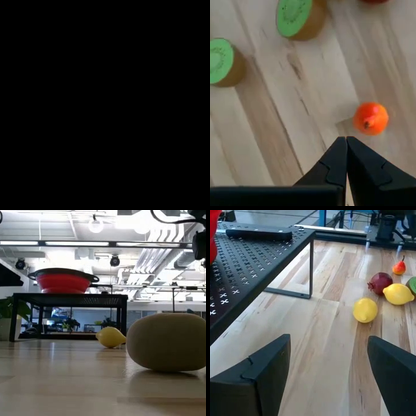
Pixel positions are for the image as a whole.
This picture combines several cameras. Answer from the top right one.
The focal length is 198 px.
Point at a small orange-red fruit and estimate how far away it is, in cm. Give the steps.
Pixel: (370, 118)
Edge pixels: (355, 111), (387, 126)
Apparent span = √((387 − 355)² + (126 − 111)²) = 35 px
True span ≈ 3.2 cm
Depth = focal length × true span / apparent span = 198 × 3.2 / 35 = 18.1 cm
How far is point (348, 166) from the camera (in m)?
0.088
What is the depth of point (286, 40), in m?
0.205
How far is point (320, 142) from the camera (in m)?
0.214
